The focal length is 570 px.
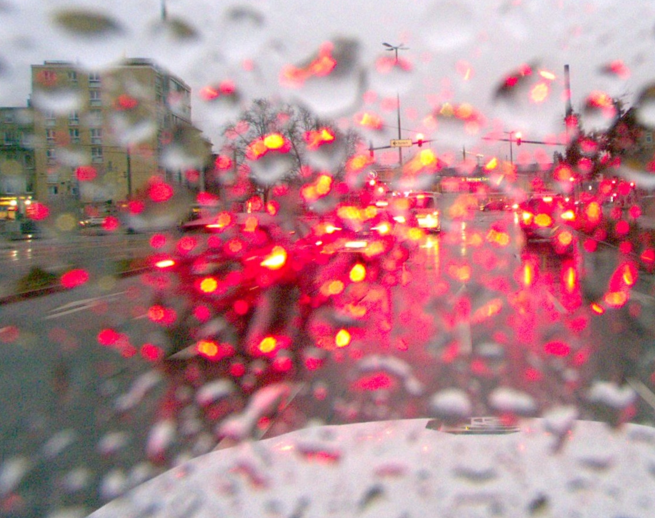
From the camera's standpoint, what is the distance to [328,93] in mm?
38297

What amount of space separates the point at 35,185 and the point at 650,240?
9216 centimetres

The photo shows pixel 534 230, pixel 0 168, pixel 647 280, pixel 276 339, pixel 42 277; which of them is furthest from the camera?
pixel 0 168

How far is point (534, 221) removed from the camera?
18.3m

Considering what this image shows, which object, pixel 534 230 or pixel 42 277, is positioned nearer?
pixel 42 277

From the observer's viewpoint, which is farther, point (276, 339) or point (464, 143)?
point (464, 143)

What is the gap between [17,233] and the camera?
5574 centimetres

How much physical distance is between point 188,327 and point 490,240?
1380cm

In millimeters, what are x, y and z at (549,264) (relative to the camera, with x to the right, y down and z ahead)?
(7584, 251, 18184)

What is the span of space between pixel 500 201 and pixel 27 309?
13.6 m

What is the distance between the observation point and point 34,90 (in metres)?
90.2

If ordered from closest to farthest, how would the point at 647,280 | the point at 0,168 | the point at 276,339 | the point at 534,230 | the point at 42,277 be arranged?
1. the point at 276,339
2. the point at 647,280
3. the point at 42,277
4. the point at 534,230
5. the point at 0,168

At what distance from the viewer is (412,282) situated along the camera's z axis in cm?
3942

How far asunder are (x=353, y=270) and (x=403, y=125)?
2590cm

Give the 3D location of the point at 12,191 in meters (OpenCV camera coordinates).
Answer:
(-41.96, -9.88, 91.70)

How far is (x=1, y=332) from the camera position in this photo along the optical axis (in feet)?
27.4

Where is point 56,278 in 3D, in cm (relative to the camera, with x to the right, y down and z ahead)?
(-525, 32, 1334)

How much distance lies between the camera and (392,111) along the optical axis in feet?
125

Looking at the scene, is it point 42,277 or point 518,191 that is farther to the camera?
point 518,191

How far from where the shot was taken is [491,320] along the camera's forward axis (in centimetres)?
710

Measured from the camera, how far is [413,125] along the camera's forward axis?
38.2m

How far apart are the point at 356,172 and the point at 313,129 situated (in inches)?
157

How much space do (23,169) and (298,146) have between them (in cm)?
6539
